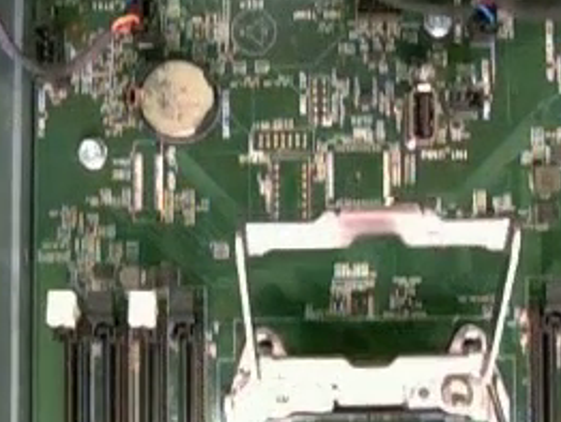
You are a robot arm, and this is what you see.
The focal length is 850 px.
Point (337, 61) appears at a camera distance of 9.0 inches.
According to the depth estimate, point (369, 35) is 9.0 inches from the camera.
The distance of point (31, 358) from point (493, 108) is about 5.6 inches.
